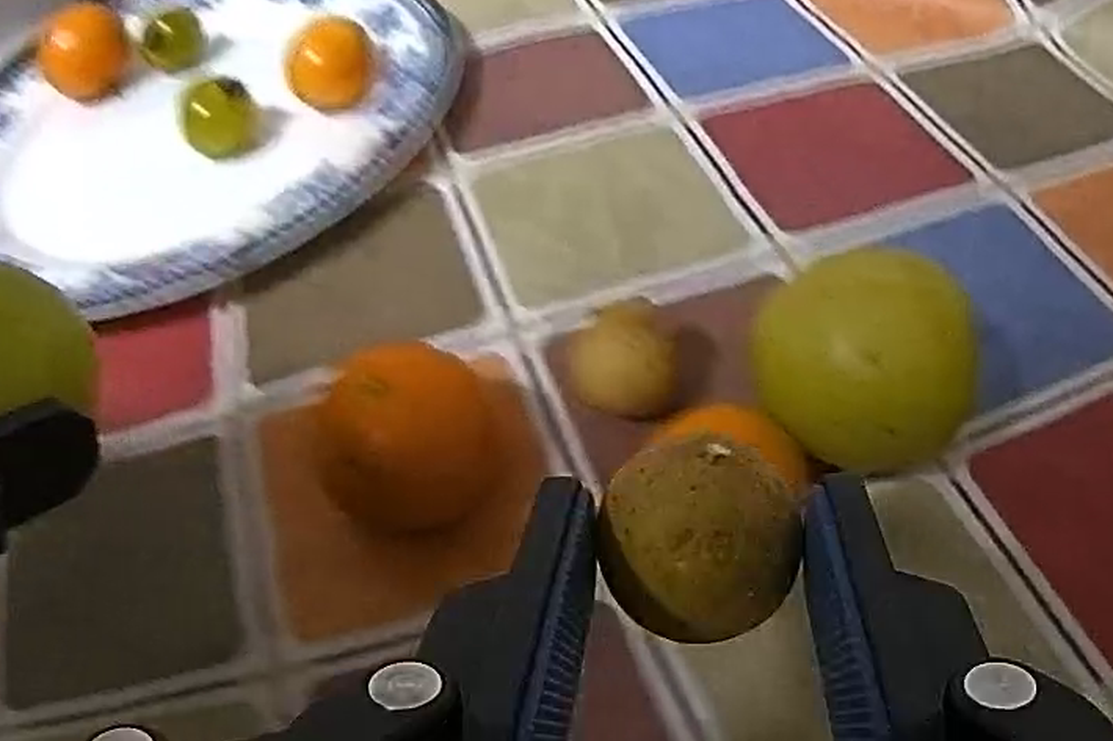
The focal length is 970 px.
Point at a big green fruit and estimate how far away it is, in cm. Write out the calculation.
Pixel: (862, 350)
Edge pixels: (753, 361), (975, 361)
Span in the image = 975 − 753 = 222 px
Real span ≈ 4.6 cm
Depth = focal length × real span / span in the image = 970 × 4.6 / 222 = 20.1 cm
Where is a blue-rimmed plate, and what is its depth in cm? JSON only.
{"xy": [97, 201], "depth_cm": 29.0}
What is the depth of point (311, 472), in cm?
21.3
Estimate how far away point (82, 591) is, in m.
0.184
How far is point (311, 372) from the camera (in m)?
0.237
